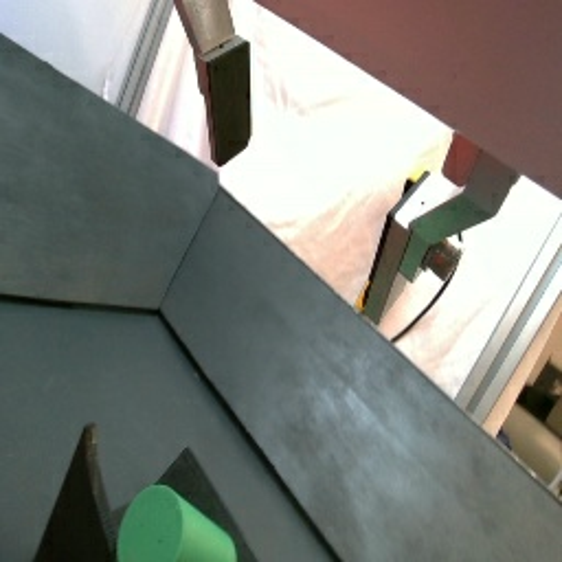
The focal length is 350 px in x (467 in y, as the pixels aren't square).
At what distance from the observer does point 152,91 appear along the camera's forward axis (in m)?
0.90

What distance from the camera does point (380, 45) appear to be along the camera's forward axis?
0.07m

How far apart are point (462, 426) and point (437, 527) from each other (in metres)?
0.10

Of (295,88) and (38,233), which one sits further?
(295,88)

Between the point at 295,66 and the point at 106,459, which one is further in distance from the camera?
the point at 295,66

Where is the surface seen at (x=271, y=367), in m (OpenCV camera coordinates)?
(-0.004, 0.080, 0.437)

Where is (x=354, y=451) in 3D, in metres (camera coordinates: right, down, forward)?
(0.090, 0.141, 0.383)

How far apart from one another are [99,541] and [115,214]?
33.6cm

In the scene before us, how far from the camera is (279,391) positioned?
420 mm

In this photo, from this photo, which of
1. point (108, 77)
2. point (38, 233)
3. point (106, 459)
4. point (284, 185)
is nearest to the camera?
point (106, 459)

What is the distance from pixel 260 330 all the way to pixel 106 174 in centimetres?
24.8

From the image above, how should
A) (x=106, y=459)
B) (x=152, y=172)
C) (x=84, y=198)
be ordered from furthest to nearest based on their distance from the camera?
(x=152, y=172)
(x=84, y=198)
(x=106, y=459)

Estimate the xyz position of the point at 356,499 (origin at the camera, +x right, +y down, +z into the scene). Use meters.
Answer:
(0.086, 0.170, 0.358)

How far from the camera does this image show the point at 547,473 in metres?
1.92

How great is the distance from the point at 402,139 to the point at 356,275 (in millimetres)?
179

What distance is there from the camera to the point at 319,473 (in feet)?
1.22

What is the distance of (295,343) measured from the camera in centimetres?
45.5

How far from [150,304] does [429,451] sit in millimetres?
376

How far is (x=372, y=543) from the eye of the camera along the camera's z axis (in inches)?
13.30

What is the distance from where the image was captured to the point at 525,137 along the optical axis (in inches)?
2.31

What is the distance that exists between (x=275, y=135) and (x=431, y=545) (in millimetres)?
565

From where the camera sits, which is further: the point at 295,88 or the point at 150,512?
the point at 295,88

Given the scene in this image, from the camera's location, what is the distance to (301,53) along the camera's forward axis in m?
0.68
